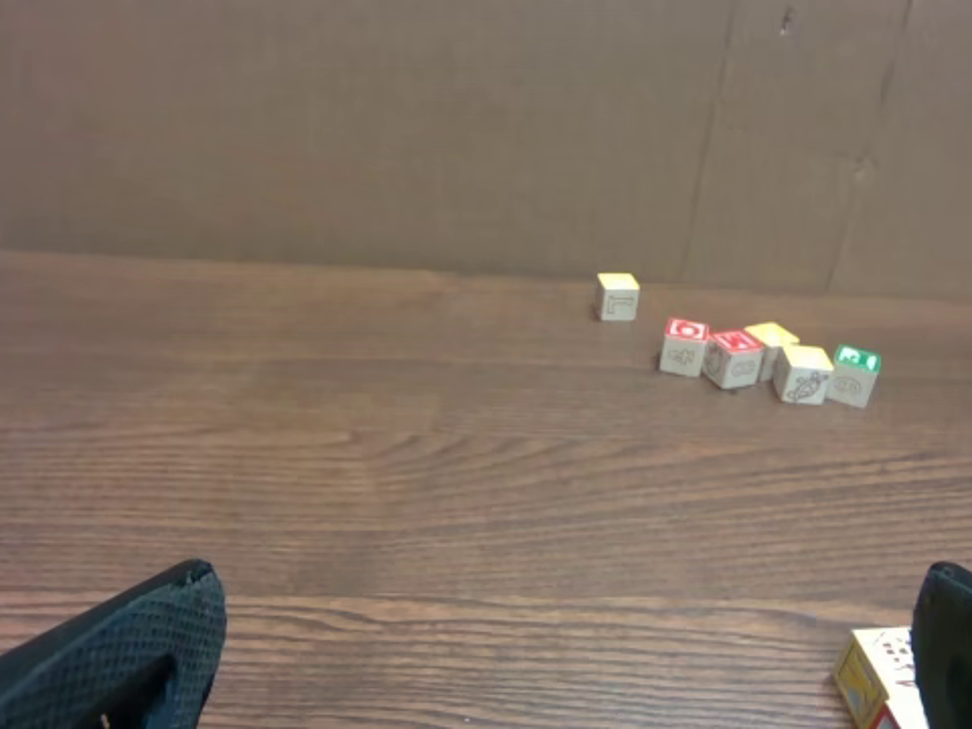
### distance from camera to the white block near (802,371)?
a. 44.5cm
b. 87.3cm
a

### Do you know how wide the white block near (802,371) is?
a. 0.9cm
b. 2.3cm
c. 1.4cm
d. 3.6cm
d

